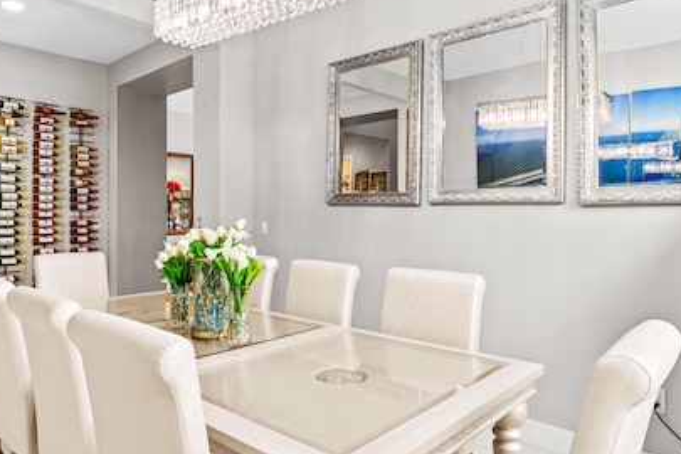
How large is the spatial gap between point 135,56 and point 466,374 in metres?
4.79

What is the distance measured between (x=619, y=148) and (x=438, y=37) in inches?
46.9

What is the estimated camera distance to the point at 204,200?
4.25 m

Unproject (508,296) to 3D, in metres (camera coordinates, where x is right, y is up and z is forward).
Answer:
(0.90, -0.38, 2.97)

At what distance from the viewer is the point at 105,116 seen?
5.48 meters

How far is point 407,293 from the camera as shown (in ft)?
7.58

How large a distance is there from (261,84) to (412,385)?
10.7ft

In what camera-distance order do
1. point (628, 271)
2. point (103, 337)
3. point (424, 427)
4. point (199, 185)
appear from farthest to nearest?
point (199, 185)
point (628, 271)
point (424, 427)
point (103, 337)

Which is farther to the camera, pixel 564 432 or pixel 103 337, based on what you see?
pixel 564 432

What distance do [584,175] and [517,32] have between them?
855mm

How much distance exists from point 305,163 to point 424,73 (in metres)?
1.12

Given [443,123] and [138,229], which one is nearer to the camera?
[443,123]

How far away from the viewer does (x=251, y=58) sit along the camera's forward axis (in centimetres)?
424

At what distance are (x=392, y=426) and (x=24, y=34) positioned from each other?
16.4ft

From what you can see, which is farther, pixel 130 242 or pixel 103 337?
pixel 130 242

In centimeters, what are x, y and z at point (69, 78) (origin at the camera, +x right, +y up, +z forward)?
(-290, 160, 516)

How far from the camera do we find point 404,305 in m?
2.31

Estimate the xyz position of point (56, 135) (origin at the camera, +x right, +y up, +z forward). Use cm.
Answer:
(-296, 96, 500)

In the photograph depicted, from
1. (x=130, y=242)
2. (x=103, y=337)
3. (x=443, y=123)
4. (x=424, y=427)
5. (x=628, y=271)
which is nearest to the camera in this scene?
(x=103, y=337)

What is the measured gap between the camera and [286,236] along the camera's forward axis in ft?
13.2

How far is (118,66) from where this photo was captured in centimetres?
534

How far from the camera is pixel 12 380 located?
1.70 meters

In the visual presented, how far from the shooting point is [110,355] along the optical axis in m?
1.05
